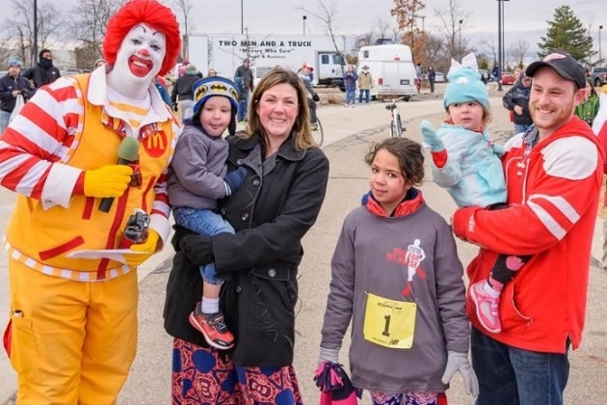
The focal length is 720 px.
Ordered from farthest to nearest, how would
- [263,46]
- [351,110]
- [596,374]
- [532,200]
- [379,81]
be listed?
[263,46], [379,81], [351,110], [596,374], [532,200]

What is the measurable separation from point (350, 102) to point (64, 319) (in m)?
24.6

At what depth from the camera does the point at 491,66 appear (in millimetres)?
79000

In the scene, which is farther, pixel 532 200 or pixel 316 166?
pixel 316 166

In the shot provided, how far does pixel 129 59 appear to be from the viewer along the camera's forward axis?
292cm

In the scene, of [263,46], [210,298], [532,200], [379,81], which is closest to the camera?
[532,200]

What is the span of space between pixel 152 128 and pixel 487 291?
1.47m

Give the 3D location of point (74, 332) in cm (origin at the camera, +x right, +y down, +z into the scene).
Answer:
(-92, 52, 289)

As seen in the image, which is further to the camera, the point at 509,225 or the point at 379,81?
the point at 379,81

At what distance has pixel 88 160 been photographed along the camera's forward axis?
9.13ft

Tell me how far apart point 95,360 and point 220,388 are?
0.54m

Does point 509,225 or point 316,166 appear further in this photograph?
point 316,166

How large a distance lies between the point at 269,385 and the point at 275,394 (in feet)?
0.16

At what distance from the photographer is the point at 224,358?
122 inches

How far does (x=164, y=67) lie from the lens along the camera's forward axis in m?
3.16

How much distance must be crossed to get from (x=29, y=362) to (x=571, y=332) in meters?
2.07

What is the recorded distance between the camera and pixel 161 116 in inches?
118

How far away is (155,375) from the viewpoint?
432 cm

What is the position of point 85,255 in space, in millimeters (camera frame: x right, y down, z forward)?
(-839, 202, 2760)

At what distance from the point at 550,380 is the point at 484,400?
1.37 ft

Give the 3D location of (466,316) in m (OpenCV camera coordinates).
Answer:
(0.63, 0.44, 2.78)

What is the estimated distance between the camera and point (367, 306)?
2.82 meters

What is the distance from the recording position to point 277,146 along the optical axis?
3045mm
